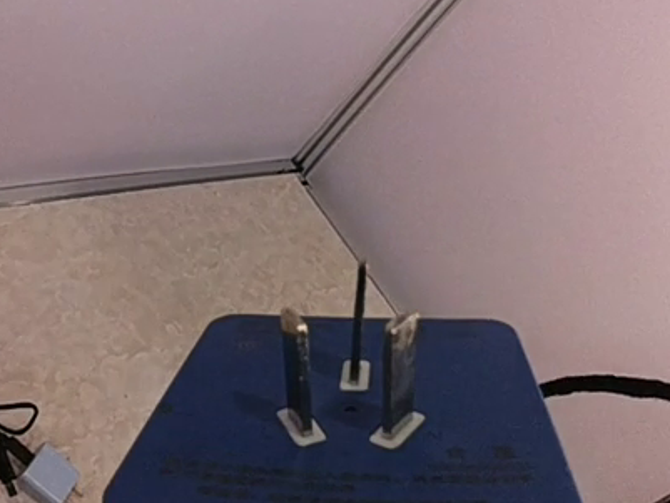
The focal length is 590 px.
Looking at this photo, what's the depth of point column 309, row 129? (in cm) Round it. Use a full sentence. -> The depth of point column 309, row 129 is 101cm.
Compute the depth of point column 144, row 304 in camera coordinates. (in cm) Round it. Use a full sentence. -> Seen from the camera, point column 144, row 304 lies at a depth of 65cm.
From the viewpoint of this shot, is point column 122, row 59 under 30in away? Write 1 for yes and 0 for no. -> 1
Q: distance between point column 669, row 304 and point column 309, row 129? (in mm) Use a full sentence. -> A straight line from point column 669, row 304 to point column 309, row 129 would be 651mm long.
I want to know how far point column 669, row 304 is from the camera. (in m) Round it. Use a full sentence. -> The distance from the camera to point column 669, row 304 is 0.76m.
